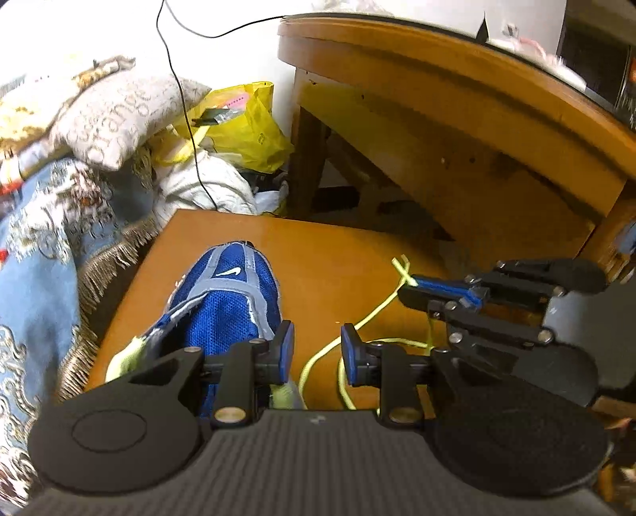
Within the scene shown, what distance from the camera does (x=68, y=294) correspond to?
244 millimetres

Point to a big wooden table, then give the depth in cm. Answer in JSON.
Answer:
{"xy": [457, 99], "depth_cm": 20.4}

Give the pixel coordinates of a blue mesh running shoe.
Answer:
(229, 298)

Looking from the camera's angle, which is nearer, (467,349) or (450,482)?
(450,482)

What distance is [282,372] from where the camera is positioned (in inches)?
3.79

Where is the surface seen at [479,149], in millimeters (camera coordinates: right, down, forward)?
(166, -113, 261)

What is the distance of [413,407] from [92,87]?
0.673m

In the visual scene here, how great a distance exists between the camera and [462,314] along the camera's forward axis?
15.8 cm

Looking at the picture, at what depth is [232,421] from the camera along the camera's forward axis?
5.6 cm

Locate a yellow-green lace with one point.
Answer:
[374, 310]

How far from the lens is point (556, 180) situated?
0.177 m

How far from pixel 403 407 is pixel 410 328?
10.34 inches

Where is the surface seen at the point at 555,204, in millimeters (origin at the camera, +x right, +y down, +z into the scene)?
(225, -51, 211)

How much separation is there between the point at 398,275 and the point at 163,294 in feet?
0.930

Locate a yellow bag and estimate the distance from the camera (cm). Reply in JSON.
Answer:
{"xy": [247, 127], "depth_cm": 65.9}

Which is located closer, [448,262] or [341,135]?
[448,262]

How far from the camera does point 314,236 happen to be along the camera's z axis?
0.403 m

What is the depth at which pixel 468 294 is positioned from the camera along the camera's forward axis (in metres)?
0.174

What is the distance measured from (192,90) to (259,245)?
1.595ft

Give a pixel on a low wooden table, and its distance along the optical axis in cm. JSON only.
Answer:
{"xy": [330, 254], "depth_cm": 38.1}

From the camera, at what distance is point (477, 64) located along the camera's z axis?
0.559ft

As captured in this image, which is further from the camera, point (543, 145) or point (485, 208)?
point (485, 208)
